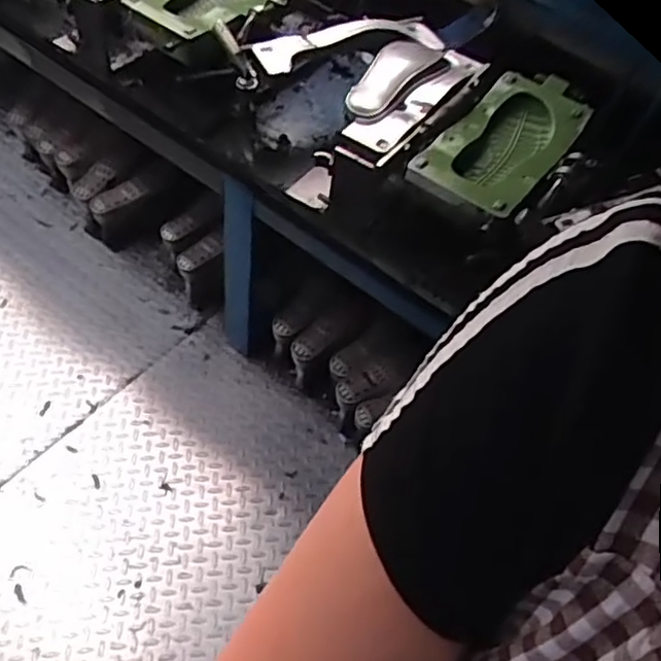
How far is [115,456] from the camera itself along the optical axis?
1615 millimetres

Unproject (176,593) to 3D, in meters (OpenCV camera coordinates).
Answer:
(-0.322, 0.550, 1.435)

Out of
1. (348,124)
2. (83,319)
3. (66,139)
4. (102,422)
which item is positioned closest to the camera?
(348,124)

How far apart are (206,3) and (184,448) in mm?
981

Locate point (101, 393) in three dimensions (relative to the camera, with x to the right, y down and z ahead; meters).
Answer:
(-0.577, 0.159, 1.729)

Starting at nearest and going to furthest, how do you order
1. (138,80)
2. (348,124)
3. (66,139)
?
(348,124) < (138,80) < (66,139)

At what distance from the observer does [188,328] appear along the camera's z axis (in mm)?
1909

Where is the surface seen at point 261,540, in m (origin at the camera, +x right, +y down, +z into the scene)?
(-0.155, 0.468, 1.534)

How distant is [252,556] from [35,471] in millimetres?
532

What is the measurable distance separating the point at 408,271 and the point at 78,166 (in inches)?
55.39

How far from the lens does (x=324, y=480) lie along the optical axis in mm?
1665

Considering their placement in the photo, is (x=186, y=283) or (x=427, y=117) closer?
(x=427, y=117)

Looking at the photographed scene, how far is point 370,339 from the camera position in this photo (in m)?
1.71

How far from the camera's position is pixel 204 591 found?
1.44 meters

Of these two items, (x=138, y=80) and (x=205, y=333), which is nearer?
(x=138, y=80)

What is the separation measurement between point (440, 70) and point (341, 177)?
0.31 meters

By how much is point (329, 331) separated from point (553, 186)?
0.74 metres

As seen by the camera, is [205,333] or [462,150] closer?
[462,150]

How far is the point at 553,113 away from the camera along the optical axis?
4.078ft

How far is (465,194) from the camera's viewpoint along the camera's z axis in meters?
1.06

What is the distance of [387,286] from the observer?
49.97 inches

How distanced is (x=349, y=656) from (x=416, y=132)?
1002 millimetres

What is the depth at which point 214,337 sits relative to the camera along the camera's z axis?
1873 mm
